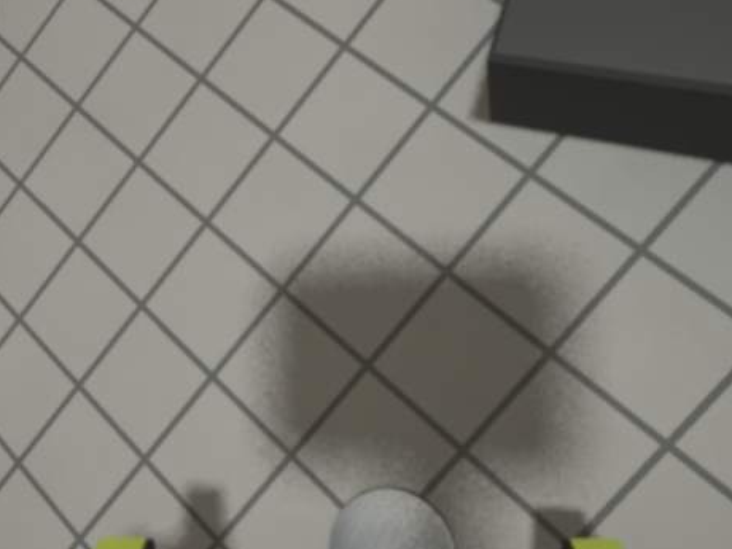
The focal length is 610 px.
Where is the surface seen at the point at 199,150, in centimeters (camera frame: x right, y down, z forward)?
(-3.9, -2.9, 14.0)

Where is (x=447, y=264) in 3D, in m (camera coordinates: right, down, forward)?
(0.016, -0.002, 0.123)

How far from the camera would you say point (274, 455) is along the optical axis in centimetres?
12.4

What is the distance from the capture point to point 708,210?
11.5 centimetres

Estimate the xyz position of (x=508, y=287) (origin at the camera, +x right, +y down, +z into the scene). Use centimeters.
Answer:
(2.7, 0.3, 12.0)

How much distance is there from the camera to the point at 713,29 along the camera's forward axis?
0.094 meters

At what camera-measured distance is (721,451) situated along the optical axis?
0.354 feet

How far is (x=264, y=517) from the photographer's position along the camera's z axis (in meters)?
0.123

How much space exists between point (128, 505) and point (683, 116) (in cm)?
13.1

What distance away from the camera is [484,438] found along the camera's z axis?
0.116 metres

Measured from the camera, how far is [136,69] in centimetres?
14.7

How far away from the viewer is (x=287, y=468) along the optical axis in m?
0.123

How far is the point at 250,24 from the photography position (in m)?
0.142
